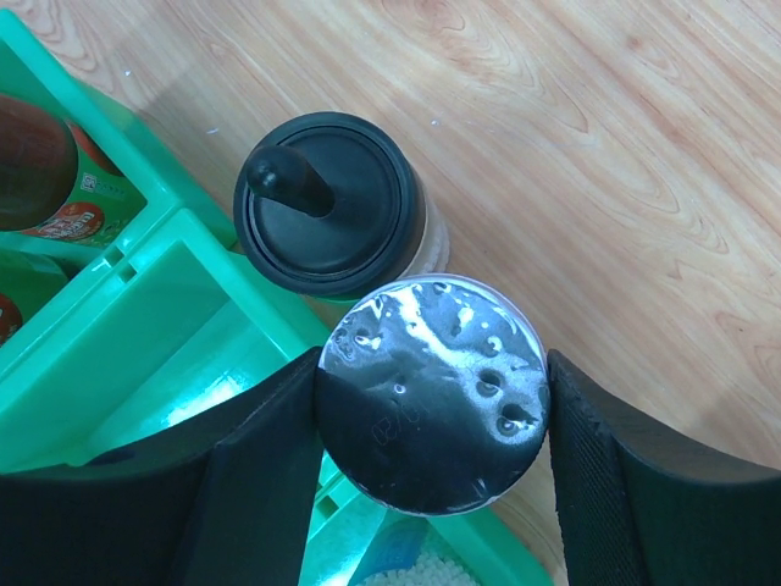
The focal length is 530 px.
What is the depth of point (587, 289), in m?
0.27
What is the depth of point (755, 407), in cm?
25.8
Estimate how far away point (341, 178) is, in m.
0.17
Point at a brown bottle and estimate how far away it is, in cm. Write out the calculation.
Pixel: (10, 147)
Opposite edges: (10, 98), (10, 230)
Apparent span = 230 - 98 = 132 px
True span ≈ 4.9 cm
Distance = focal length · true span / apparent span = 530 · 4.9 / 132 = 19.7 cm
